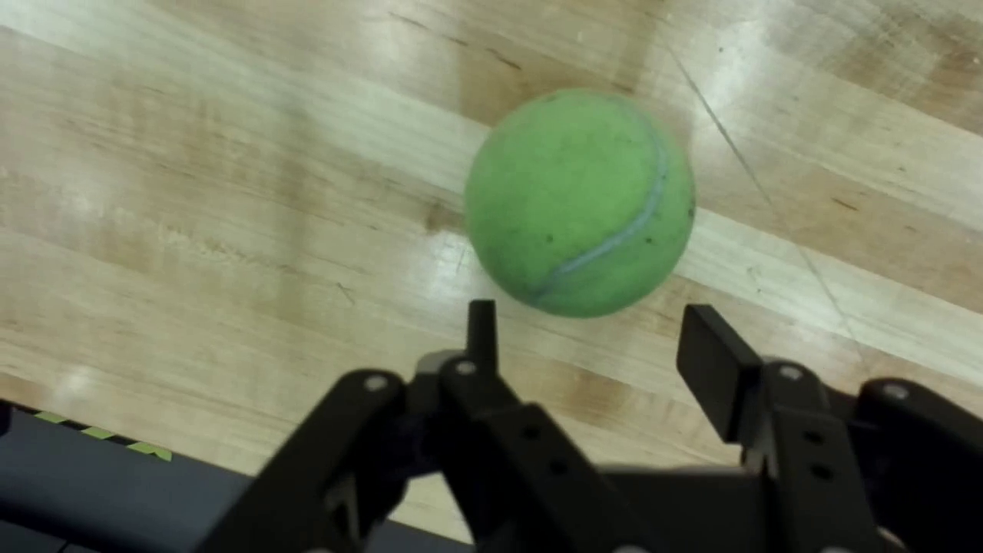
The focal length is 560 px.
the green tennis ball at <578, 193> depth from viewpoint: 0.137 metres.
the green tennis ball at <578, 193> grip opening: 0.061 metres.
